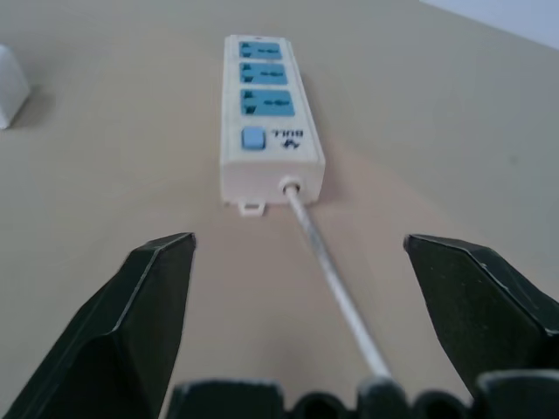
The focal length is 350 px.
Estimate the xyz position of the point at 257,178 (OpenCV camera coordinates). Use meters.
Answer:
(-0.010, -0.017, 0.196)

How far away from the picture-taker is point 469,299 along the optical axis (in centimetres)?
7.3

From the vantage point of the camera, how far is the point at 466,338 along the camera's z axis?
0.245 ft

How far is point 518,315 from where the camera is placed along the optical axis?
0.061 m

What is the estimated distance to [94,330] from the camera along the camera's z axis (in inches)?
2.31

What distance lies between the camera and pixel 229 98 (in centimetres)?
22.5

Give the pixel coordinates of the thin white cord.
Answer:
[327,266]

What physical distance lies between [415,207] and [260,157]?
0.114 meters

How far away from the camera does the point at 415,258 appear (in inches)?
3.84

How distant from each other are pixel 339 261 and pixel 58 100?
9.99 inches

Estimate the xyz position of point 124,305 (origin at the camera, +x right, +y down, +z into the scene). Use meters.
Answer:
(-0.027, 0.018, 0.062)

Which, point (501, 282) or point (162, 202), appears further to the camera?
point (162, 202)

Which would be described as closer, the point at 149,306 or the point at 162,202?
the point at 149,306

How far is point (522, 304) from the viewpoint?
62 millimetres

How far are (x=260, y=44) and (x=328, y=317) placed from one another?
219 millimetres

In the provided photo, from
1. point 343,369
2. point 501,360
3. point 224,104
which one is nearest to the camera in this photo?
point 501,360

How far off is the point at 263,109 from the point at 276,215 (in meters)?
0.068

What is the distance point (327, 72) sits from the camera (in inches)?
13.22
